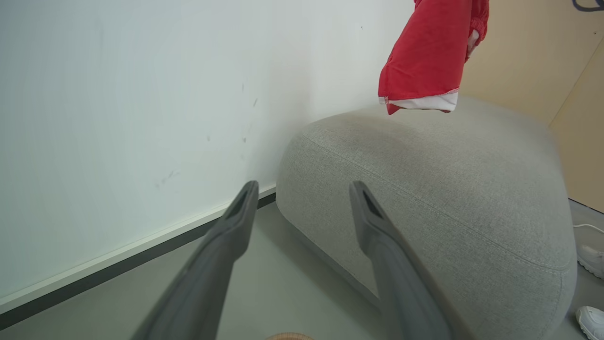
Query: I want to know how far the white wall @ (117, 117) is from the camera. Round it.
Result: About 37 cm.
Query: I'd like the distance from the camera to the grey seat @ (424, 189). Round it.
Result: About 37 cm.
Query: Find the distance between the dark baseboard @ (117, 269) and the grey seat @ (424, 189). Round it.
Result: About 65 cm.
